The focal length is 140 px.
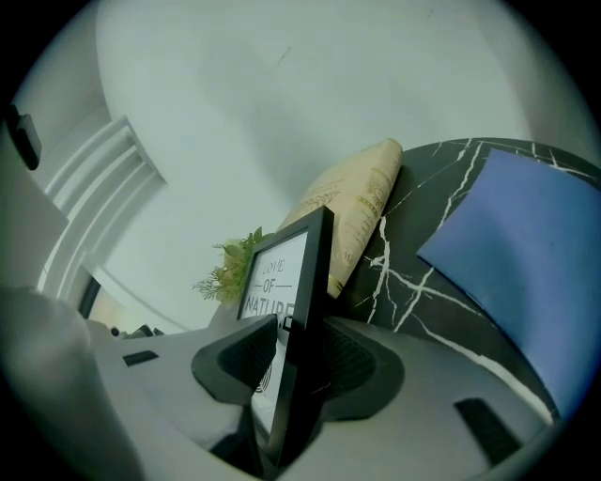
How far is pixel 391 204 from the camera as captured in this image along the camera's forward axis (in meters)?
0.148

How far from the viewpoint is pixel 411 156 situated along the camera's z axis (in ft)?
0.539

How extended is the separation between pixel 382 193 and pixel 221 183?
0.701m

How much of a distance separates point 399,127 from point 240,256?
0.417 meters

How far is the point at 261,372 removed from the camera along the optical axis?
7.7cm

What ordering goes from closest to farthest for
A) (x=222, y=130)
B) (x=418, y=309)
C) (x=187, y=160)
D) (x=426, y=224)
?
(x=418, y=309), (x=426, y=224), (x=222, y=130), (x=187, y=160)

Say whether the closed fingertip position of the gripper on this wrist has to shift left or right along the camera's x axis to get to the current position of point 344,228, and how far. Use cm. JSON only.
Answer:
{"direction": "right", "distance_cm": 4.4}

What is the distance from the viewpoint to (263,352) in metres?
0.082

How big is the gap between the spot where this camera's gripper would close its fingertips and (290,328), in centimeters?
1.5

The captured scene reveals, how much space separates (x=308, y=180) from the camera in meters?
0.416

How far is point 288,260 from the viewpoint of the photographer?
0.399ft

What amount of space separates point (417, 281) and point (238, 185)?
67.7cm

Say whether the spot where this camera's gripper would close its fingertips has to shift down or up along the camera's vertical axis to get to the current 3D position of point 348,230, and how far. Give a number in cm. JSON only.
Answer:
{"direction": "up", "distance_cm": 6.4}

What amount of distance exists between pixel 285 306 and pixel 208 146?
66.0cm

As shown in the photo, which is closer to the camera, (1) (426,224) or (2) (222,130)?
(1) (426,224)

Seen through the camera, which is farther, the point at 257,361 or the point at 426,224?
the point at 426,224

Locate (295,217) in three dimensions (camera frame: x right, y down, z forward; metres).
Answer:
(-0.009, -0.039, 0.216)

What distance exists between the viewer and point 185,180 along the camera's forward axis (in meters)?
0.582

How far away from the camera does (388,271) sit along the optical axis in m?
0.108

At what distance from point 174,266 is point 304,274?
1021mm

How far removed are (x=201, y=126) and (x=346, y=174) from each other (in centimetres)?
57.9

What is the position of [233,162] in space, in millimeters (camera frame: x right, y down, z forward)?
(-261, -309, 477)

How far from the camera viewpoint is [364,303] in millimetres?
107

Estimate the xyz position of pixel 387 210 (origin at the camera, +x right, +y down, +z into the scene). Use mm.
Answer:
(100, -37, 147)

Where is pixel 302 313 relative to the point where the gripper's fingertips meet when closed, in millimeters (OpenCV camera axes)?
(8, -3, -12)

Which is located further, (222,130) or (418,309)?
(222,130)

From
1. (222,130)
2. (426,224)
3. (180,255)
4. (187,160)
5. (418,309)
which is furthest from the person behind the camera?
(180,255)
